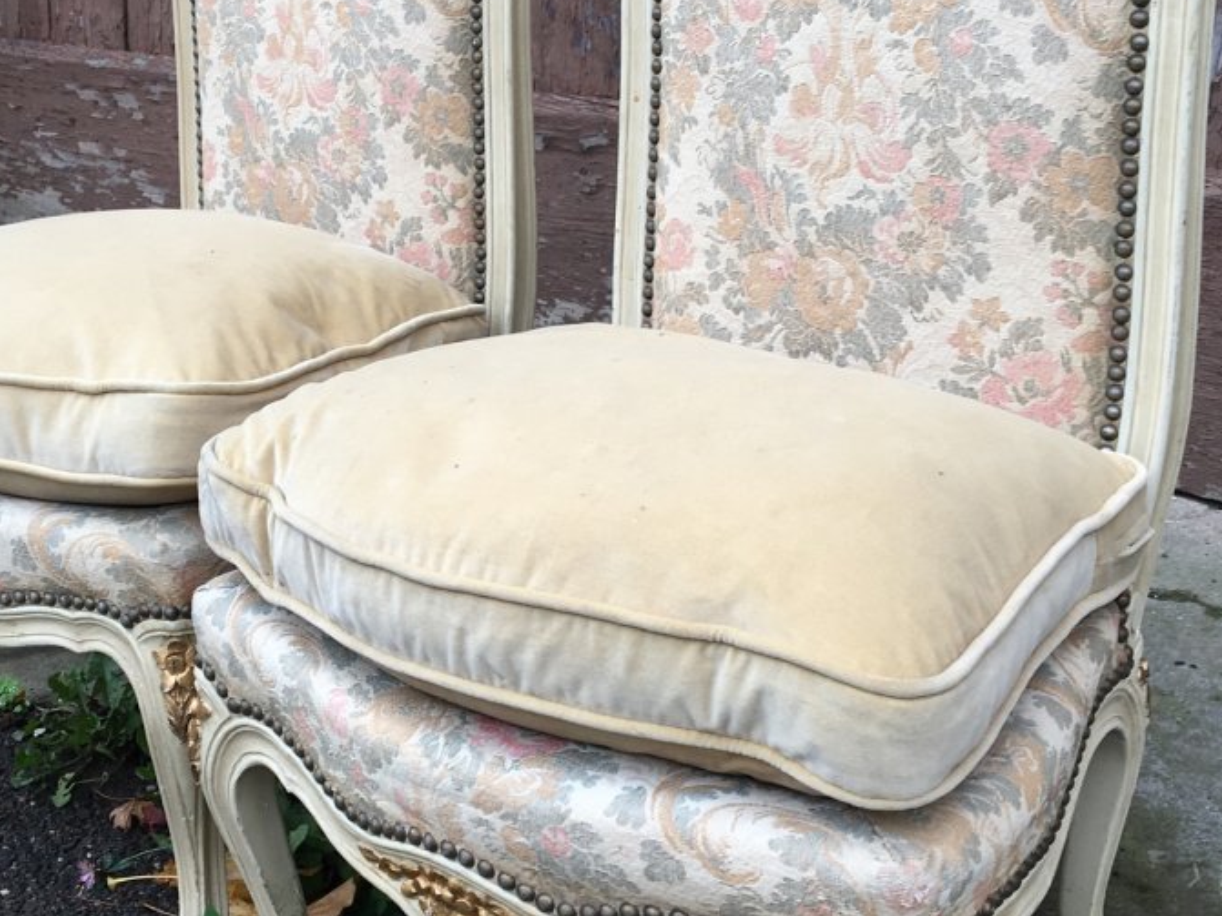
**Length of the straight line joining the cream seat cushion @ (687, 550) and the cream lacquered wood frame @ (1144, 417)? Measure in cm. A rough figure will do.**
About 34 centimetres.

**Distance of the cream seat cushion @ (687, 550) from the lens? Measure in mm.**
About 1199 millimetres.

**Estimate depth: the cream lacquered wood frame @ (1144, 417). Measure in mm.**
About 1400 millimetres.

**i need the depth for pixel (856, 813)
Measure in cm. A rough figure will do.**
About 119 centimetres.

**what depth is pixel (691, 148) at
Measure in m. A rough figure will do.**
About 1.57 metres.

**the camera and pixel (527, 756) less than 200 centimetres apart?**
Yes.

